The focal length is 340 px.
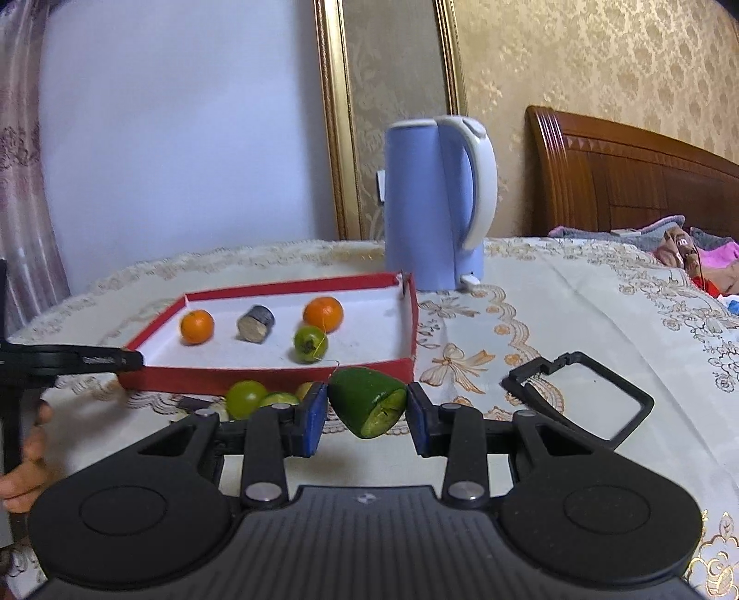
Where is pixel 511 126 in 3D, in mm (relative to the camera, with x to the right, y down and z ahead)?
(473, -588, 934)

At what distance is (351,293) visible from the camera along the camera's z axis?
17.38 inches

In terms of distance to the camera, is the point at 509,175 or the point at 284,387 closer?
the point at 284,387

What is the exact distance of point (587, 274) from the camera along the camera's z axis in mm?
468

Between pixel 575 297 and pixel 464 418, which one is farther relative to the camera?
pixel 575 297

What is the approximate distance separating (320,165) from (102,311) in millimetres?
758

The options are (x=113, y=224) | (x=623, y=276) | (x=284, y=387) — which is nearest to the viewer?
(x=284, y=387)

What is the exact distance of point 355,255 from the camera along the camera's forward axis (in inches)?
25.60

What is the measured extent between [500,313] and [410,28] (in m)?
0.920

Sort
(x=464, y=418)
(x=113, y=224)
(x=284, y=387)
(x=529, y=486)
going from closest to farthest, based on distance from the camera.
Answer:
(x=529, y=486), (x=464, y=418), (x=284, y=387), (x=113, y=224)

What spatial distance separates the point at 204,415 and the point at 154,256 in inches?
49.68

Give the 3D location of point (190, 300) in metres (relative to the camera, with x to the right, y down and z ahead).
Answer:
(-0.257, -0.011, 0.459)

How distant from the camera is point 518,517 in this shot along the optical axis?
0.152 ft

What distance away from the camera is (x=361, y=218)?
998 mm

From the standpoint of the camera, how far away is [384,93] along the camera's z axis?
2.811 ft

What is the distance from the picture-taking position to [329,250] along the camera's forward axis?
709 millimetres

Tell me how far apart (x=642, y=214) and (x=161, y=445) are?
55.50 inches

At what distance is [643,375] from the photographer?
0.785ft

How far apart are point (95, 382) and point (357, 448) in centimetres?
33.0

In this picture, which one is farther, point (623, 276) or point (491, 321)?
point (623, 276)

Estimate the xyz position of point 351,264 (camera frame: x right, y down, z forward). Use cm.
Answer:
(-2.5, -7.7, 60.4)

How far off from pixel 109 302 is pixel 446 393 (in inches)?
27.17

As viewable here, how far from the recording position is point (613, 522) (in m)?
0.039
